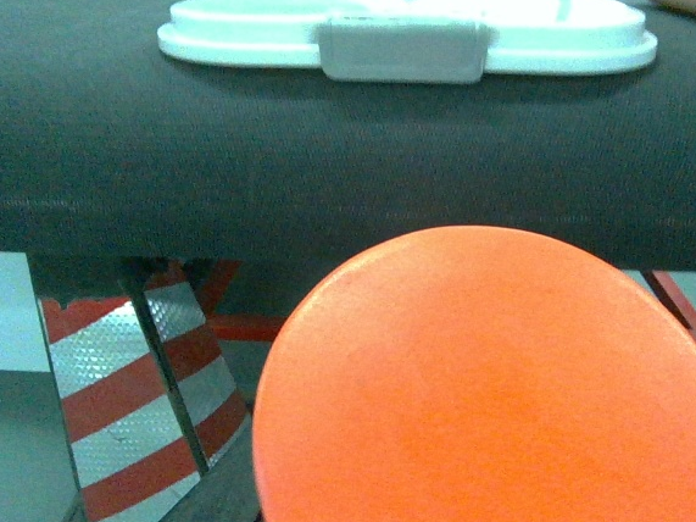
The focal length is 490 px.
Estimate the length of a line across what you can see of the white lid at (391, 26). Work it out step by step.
Actual size ≈ 20.4 cm
Endpoints: (165, 25), (644, 29)
Apparent size = √((644 - 165)² + (29 - 25)²) = 479 px
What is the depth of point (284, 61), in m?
0.194
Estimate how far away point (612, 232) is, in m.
0.180
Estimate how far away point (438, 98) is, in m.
0.192
